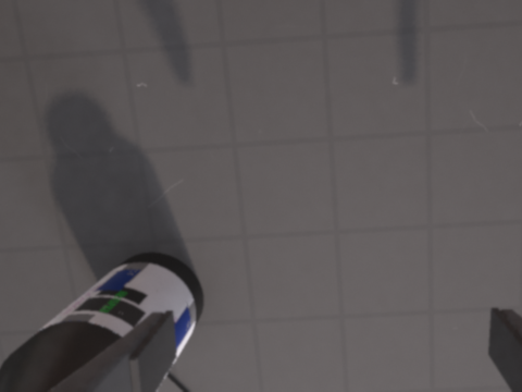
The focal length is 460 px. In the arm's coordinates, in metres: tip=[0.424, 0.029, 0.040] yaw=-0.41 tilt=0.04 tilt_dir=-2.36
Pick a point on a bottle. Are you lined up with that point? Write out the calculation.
Bottle: at (104, 321)
Spot straight below the gripper: (333, 228)
Gap right in the image ≈ -0.085 m
Gap up in the image ≈ -0.015 m
Image right, in the arm's axes = (cos(yaw), sin(yaw)) = (cos(-0.41), sin(-0.41)) = (0.917, -0.399)
Image up, in the arm's axes = (-sin(yaw), cos(yaw)) = (0.399, 0.917)
Move = gap right × image right + gap up × image up = -0.085 × (0.917, -0.399) + (-0.015) × (0.399, 0.917) = (-0.084, 0.020) m
New position = tip + move = (0.424, 0.029) + (-0.084, 0.020) = (0.340, 0.049) m
Distance to move = √((-0.084)² + 0.020²) = 0.086 m
Lined up (within 0.02 m)? 0.086 ≥ 0.02, so no
